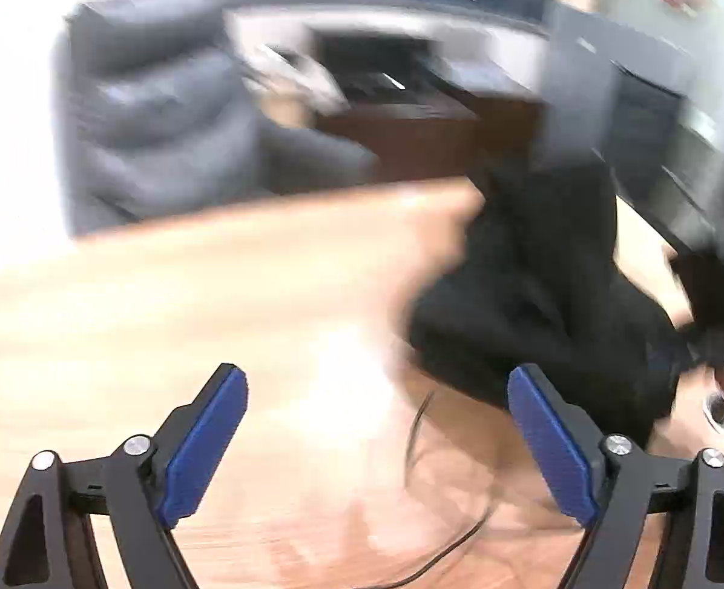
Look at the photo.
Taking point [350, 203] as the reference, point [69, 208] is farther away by 358 mm.
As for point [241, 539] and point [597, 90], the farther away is point [597, 90].
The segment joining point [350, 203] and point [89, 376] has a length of 455 mm.
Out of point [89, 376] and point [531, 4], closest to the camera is point [89, 376].
